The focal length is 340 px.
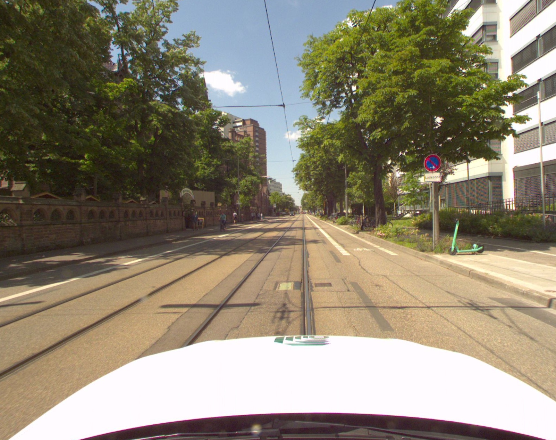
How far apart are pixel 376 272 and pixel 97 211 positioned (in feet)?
52.7

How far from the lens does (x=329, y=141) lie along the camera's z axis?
2182 centimetres

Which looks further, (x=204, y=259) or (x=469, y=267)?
(x=204, y=259)

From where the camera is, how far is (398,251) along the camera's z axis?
13490 mm

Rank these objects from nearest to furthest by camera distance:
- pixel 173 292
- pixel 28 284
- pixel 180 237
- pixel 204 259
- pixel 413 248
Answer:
1. pixel 173 292
2. pixel 28 284
3. pixel 204 259
4. pixel 413 248
5. pixel 180 237

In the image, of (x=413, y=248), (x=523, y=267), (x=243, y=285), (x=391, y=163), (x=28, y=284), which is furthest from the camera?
(x=391, y=163)

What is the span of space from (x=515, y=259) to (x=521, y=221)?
668cm

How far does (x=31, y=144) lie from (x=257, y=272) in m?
14.4

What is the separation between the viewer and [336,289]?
6.60m

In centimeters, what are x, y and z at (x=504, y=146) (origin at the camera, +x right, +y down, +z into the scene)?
(1842, -585, 2617)

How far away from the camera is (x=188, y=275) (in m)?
8.91

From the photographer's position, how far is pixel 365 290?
6.42m

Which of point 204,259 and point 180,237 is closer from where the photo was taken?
point 204,259

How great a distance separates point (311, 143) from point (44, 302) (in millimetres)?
19190

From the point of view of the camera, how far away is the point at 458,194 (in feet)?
106

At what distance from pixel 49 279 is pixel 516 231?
16.9 meters

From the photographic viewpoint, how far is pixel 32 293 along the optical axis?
24.3ft

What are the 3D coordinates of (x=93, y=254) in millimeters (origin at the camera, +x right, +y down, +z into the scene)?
(-7541, 1403, 14371)

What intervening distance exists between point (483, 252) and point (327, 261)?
18.1 feet

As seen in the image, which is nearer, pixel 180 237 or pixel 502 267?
pixel 502 267

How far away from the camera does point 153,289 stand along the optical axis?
23.7ft

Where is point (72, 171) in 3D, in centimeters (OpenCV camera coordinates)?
(-1511, -359, 2565)

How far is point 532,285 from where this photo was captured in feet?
20.1
